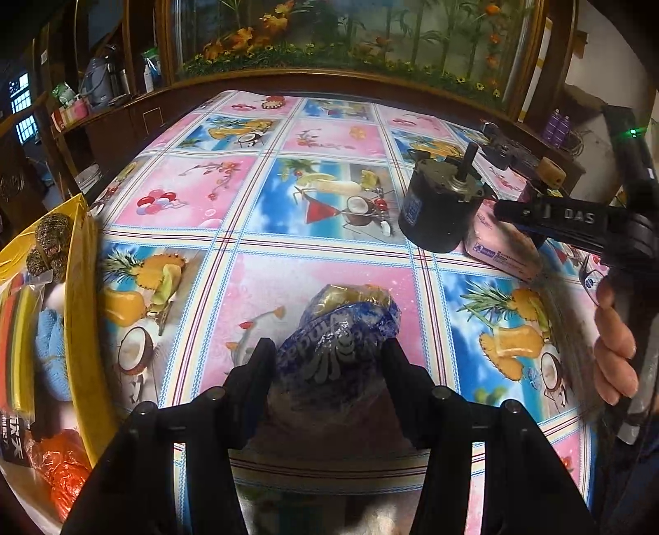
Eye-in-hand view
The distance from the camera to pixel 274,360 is 0.11 meters.
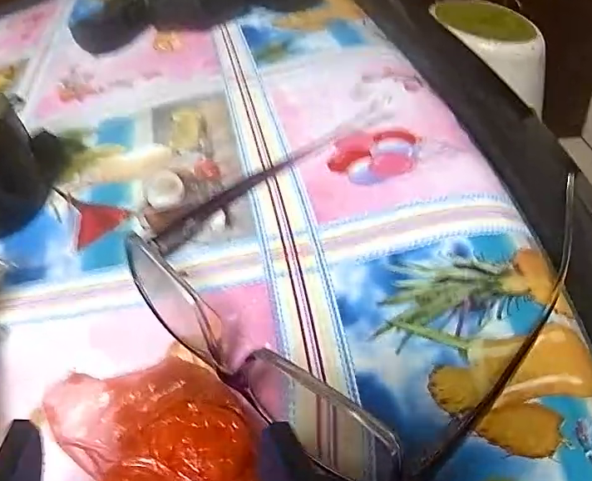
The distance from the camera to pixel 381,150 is 0.24 meters.
